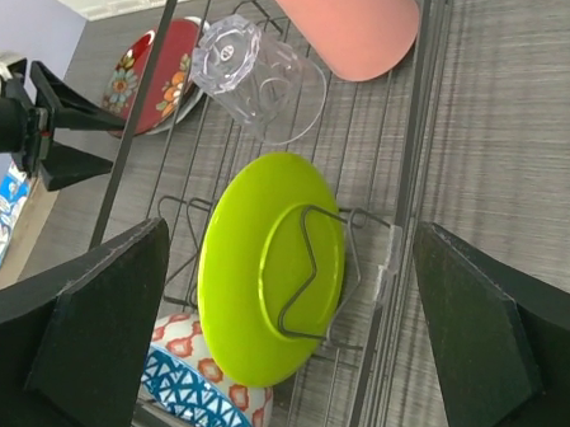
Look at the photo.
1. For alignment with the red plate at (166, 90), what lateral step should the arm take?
0.144 m left
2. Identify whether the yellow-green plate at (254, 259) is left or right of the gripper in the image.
left
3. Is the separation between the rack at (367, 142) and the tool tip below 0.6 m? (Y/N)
Y
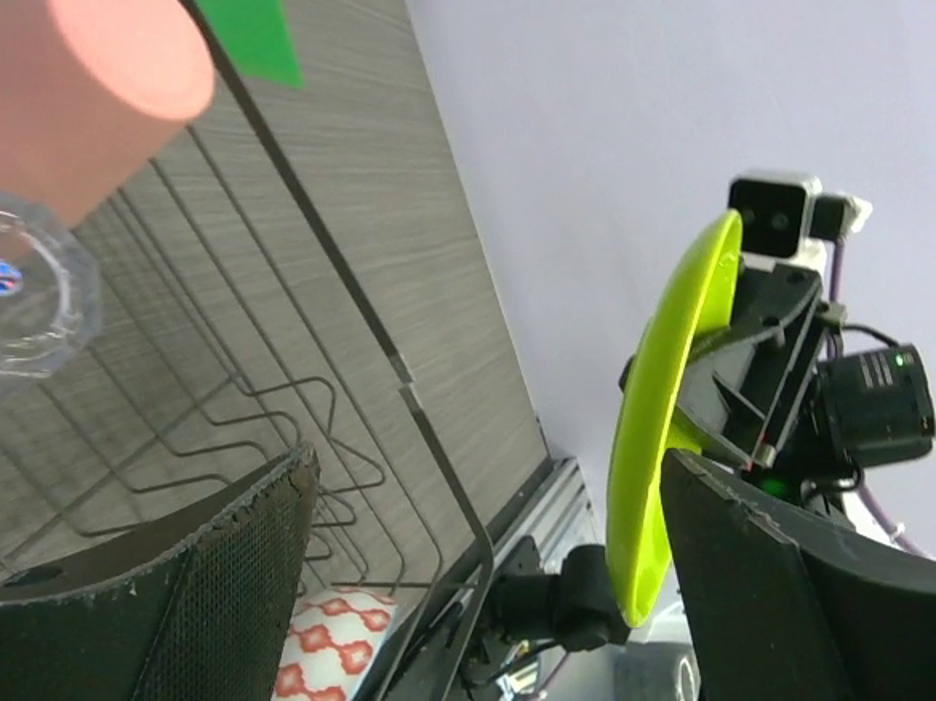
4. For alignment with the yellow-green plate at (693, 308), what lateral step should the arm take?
0.053 m right
